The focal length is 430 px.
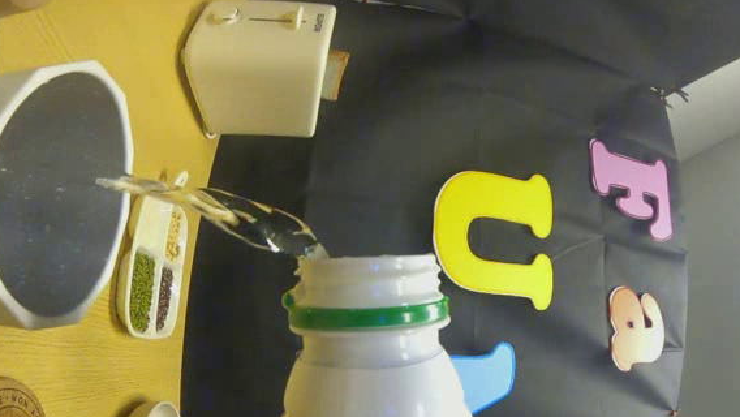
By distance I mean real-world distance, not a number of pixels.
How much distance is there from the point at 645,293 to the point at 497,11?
106.8 centimetres

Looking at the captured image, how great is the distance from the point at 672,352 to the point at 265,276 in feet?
3.922

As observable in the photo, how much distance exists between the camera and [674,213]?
123.7 cm

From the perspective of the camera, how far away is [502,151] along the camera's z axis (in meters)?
1.076

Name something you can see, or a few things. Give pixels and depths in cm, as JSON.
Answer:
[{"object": "white toaster", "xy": [259, 68], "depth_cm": 46.7}]

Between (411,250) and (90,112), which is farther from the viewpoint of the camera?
(411,250)

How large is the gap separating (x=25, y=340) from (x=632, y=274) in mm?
1309

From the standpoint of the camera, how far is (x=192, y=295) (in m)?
0.754

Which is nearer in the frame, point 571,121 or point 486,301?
point 486,301

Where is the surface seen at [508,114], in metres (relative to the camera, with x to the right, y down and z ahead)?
(0.375, -0.321, 1.137)

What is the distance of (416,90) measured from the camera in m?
1.074

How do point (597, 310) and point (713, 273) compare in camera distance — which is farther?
point (713, 273)

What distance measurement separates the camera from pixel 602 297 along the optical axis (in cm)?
99.3

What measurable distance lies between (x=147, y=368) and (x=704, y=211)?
244.9cm

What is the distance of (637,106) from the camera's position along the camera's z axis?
1384 mm

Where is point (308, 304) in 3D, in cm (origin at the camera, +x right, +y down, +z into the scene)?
(-1.5, 2.5, 9.6)

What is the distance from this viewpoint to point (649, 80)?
1.352m

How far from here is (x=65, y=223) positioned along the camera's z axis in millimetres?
119
